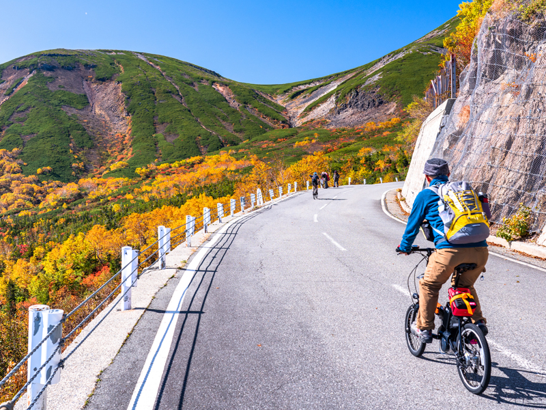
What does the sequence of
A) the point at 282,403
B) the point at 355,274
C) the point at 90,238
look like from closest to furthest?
1. the point at 282,403
2. the point at 355,274
3. the point at 90,238

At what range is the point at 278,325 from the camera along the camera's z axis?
13.9 ft

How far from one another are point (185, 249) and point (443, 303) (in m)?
6.42

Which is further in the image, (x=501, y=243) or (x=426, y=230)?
(x=501, y=243)

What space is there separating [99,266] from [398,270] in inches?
1464

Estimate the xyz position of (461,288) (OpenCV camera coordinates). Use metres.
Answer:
(1.65, 0.73, 3.07)

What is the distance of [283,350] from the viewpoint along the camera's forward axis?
3.59 meters

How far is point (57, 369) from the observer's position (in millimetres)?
2835

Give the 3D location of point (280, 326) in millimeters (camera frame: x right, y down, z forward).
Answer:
(81, 1510, 4217)

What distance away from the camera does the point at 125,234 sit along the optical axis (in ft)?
148

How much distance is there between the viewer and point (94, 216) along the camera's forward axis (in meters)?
68.6

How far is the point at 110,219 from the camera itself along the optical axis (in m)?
58.2

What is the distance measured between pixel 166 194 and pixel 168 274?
234 ft

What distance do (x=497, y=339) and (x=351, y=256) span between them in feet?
13.7

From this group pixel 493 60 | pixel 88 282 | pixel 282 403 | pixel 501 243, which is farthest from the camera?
pixel 88 282

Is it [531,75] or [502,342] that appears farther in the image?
[531,75]

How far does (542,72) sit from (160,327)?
12.1 meters

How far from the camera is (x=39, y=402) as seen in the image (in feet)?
7.99

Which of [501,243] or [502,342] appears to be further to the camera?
[501,243]

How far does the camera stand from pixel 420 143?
2069cm

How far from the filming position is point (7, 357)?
859cm

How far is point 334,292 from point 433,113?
15726 millimetres

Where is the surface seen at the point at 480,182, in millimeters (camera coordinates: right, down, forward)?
(6156, -682, 10415)
